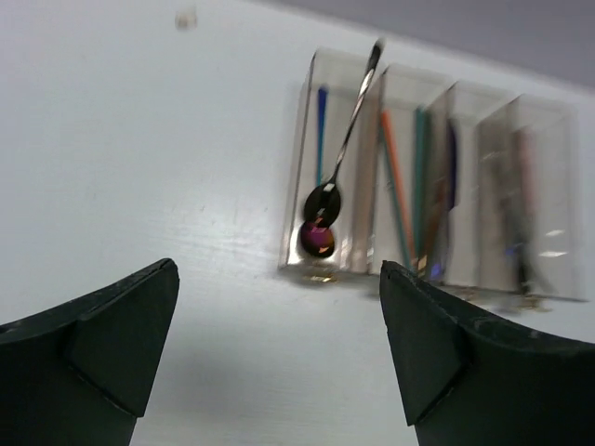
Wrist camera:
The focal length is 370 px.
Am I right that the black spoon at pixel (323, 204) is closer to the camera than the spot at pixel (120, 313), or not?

No.

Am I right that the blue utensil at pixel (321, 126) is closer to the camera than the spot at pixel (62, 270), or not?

No.

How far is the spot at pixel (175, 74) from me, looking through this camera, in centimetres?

It's about 41.9 centimetres away.

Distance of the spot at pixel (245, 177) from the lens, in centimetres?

The camera is 41.1 centimetres from the spot at pixel (245, 177).

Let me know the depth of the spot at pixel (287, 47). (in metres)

0.451 metres or so.

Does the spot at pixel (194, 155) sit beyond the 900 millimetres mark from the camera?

No.

